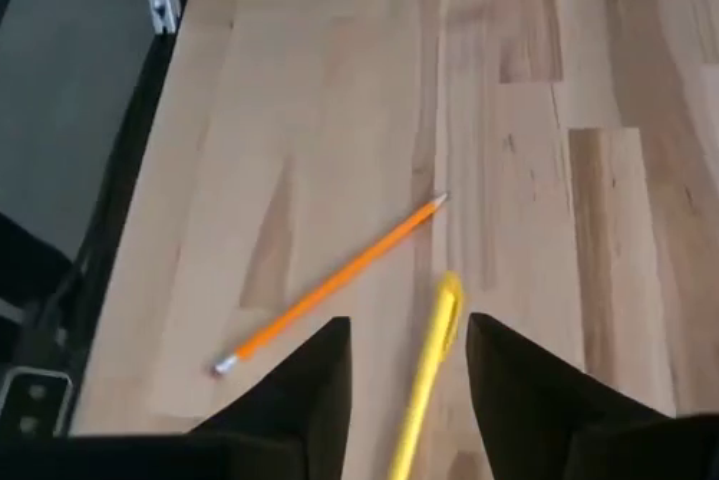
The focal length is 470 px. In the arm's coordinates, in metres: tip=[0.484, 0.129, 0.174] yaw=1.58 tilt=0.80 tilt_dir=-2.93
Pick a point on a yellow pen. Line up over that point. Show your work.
Yellow pen: pixel (425, 381)
Spot straight below the gripper: (443, 408)
Error right in the picture ≈ -0.009 m
Error up in the picture ≈ 0.014 m
Picture right, in the arm's axes = (cos(yaw), sin(yaw)) = (cos(1.58), sin(1.58)) = (-0.009, 1.000)
Picture up, in the arm's axes = (-sin(yaw), cos(yaw)) = (-1.000, -0.009)
Move = error right × picture right + error up × picture up = -0.009 × (-0.009, 1.000) + 0.014 × (-1.000, -0.009) = (-0.014, -0.009) m
Target = tip + move = (0.484, 0.129) + (-0.014, -0.009) = (0.470, 0.120) m
Length of the move = √((-0.014)² + (-0.009)²) = 0.017 m
Lined up before the move (within 0.02 m)? 0.017 < 0.02, so yes
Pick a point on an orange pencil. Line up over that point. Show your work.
Orange pencil: pixel (325, 288)
Spot straight below the gripper: (443, 408)
Error right in the picture ≈ -0.069 m
Error up in the picture ≈ 0.074 m
Picture right, in the arm's axes = (cos(yaw), sin(yaw)) = (cos(1.58), sin(1.58)) = (-0.009, 1.000)
Picture up, in the arm's axes = (-sin(yaw), cos(yaw)) = (-1.000, -0.009)
Move = error right × picture right + error up × picture up = -0.069 × (-0.009, 1.000) + 0.074 × (-1.000, -0.009) = (-0.073, -0.070) m
Target = tip + move = (0.484, 0.129) + (-0.073, -0.070) = (0.411, 0.059) m
Length of the move = √((-0.073)² + (-0.070)²) = 0.101 m
Lined up before the move (within 0.02 m)? 0.101 ≥ 0.02, so no
